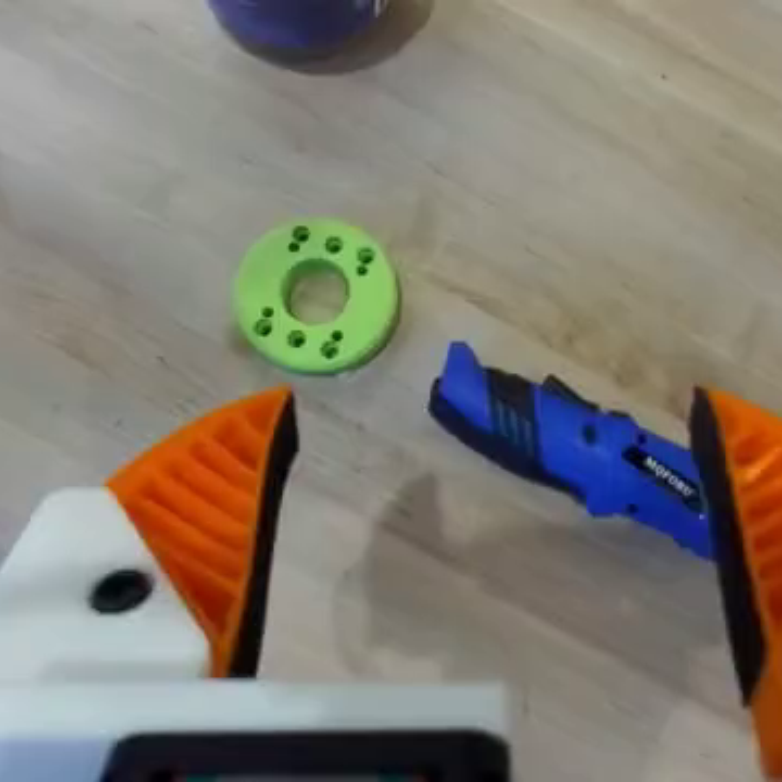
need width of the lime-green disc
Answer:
~8.8 centimeters
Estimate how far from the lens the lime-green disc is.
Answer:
~44.1 centimeters
